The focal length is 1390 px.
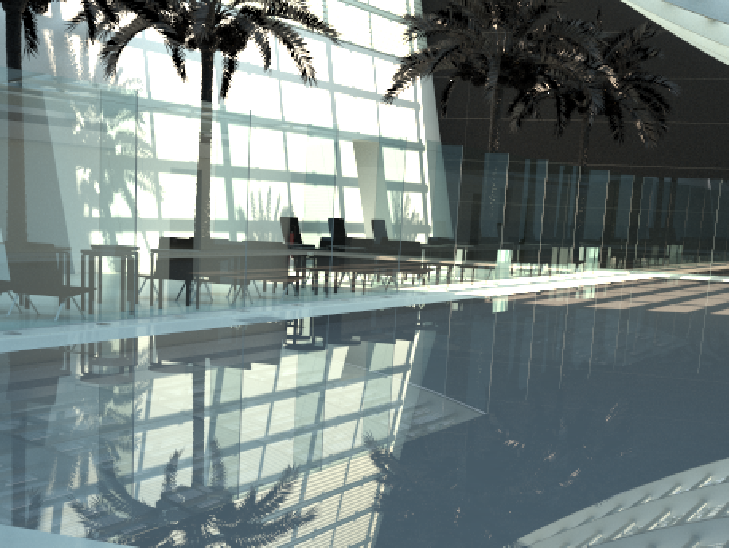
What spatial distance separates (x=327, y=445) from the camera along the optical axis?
29.4 ft

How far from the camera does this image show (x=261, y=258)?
20.2 m

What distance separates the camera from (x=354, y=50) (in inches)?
1580

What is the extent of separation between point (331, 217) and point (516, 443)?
13.1 metres

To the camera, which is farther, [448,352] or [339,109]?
[339,109]

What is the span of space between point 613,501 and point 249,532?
2.27 m

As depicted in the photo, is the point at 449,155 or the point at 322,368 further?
the point at 449,155

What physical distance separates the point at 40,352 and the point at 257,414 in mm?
4040

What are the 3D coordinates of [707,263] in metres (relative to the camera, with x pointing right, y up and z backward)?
(9.73, 0.21, -40.92)

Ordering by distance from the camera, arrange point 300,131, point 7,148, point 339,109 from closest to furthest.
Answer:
point 7,148 < point 300,131 < point 339,109

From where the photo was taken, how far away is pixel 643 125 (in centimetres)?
3940

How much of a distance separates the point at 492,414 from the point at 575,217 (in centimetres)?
2505

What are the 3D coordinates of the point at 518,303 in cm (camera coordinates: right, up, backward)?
(267, -53, -2480)

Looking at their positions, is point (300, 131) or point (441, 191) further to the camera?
point (441, 191)

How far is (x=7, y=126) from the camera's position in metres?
14.8

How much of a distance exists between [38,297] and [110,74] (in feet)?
42.1

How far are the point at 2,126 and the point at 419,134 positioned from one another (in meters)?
29.7

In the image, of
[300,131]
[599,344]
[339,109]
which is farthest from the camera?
[339,109]

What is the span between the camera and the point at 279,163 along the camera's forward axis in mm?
20549

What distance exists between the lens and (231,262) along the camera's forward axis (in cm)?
1940

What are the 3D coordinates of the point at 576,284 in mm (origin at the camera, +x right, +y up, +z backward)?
(4878, -283, -32889)

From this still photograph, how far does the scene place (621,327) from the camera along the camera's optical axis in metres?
20.4

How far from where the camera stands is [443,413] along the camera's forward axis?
10689 millimetres
